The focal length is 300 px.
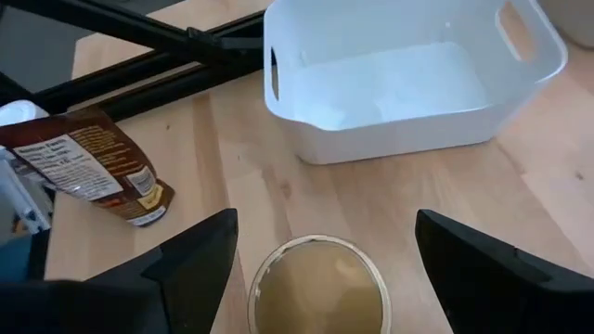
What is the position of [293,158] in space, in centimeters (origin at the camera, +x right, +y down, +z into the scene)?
(-0.5, -1.0, 28.1)

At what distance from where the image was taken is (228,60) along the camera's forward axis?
1.055 ft

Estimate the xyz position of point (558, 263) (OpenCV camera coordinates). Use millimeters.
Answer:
(178, 65, 204)

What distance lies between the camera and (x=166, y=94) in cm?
33.7

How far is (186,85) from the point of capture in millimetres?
335

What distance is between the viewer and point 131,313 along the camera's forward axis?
49 millimetres

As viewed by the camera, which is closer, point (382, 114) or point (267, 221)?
point (267, 221)

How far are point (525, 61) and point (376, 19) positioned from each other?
0.132 meters

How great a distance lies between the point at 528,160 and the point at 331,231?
0.168 meters

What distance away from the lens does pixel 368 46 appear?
31.1cm

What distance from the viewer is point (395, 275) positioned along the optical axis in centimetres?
22.0

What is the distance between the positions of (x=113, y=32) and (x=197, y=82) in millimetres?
92

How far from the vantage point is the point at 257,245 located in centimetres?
24.9

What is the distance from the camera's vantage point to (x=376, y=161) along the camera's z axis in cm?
26.4

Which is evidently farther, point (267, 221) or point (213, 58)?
point (213, 58)

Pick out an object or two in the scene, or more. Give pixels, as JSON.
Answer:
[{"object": "tan-lidded jar", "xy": [316, 288]}]

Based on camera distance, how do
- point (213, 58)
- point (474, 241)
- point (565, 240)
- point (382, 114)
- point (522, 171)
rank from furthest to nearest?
point (213, 58) > point (382, 114) > point (522, 171) > point (565, 240) > point (474, 241)

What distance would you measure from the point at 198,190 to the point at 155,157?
0.228ft
